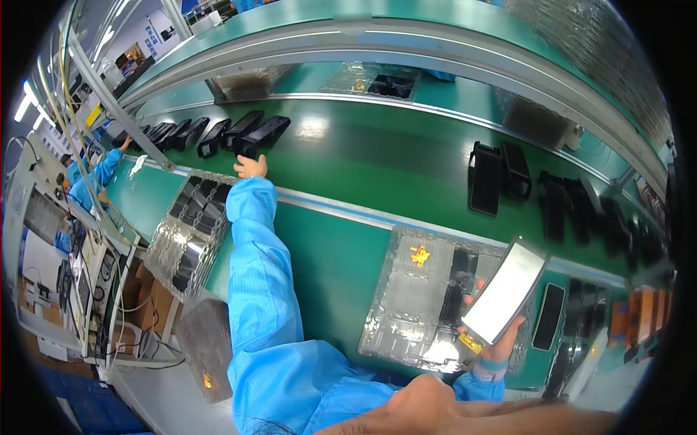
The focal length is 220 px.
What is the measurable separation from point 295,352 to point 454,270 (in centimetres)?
34.4

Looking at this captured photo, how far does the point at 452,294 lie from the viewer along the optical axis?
1.264 ft

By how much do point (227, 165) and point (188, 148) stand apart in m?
0.322

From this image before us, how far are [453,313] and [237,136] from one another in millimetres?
817

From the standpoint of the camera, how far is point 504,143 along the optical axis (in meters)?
0.564

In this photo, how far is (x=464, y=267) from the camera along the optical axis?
40.7 centimetres

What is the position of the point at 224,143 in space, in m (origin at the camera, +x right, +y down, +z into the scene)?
(-0.430, -0.258, 0.705)

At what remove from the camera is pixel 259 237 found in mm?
369

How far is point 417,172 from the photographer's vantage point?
3.344ft

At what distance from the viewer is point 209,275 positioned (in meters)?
0.504

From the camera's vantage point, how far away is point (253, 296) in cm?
28.8

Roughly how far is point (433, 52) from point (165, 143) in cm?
121.9

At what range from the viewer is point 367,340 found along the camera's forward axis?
1.215 ft

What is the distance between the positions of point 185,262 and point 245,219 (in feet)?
2.849

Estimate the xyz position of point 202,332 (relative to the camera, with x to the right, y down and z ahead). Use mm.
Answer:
(-543, 457, 652)

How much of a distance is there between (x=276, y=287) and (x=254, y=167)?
33.9 cm

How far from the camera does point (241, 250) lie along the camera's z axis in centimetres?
34.5

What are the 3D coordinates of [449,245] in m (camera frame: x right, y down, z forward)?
(0.230, 0.067, 0.437)
